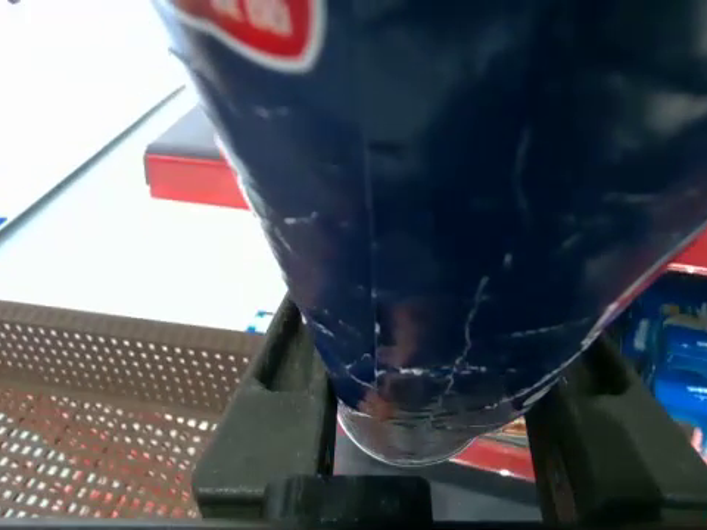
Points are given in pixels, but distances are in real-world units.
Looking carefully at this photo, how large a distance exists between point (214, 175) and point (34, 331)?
0.593ft

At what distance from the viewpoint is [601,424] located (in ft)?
0.24

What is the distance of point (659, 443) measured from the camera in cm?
7.1

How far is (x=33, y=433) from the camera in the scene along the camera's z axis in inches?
15.52

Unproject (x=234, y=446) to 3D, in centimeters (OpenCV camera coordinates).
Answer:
(-1.7, 2.7, 7.5)

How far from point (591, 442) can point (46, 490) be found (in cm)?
41.2

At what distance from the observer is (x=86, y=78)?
184.2cm

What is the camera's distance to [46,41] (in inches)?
66.77

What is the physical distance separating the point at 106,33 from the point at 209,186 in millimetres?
1822

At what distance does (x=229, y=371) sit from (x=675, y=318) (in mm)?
580

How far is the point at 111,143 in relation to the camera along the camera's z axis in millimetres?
1956

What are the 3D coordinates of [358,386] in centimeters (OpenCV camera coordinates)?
(0.1, 1.9, 7.6)

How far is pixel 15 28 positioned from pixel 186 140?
1.59 metres

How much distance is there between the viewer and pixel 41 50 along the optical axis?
1.69 metres

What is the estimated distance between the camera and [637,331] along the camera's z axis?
0.68 m

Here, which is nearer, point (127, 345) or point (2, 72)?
point (127, 345)

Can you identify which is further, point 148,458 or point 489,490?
point 489,490

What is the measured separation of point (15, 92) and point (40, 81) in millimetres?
94

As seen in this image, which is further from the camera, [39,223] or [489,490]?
[39,223]

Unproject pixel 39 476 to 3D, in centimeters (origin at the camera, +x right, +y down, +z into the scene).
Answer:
(-22.8, 15.4, 37.3)

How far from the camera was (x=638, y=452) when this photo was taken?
7.0 cm

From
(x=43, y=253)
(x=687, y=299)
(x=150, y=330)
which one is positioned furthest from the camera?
(x=43, y=253)

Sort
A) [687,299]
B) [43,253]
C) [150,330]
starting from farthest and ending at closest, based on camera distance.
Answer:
[43,253], [687,299], [150,330]
